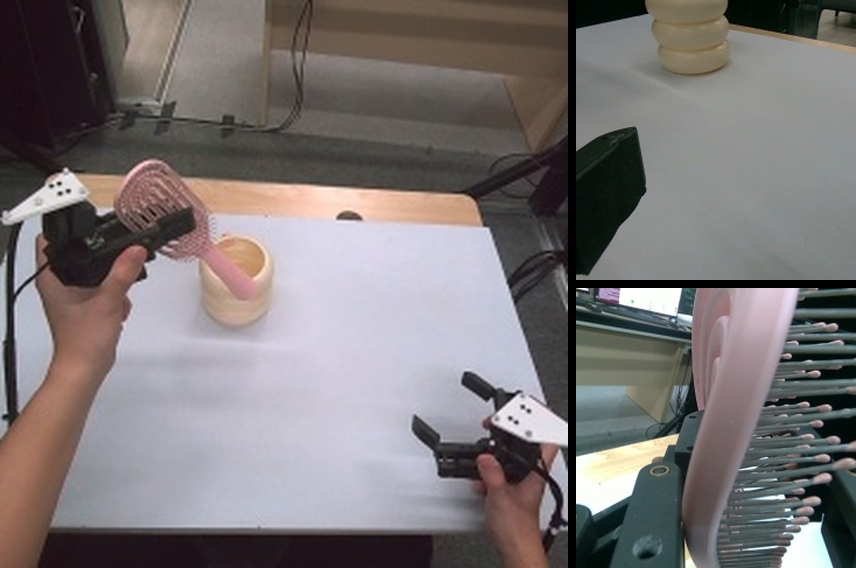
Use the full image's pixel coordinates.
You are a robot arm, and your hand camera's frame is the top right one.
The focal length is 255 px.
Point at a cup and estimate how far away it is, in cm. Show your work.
Location: (692, 35)
Endpoints: (654, 37), (725, 37)
Size in pixels = 725 - 654 = 71 px
Real size ~ 9.1 cm
Distance = focal length * real size / size in pixels = 255 * 9.1 / 71 = 32.7 cm
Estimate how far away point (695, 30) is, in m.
0.31
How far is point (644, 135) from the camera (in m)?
0.24
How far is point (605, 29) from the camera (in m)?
0.54
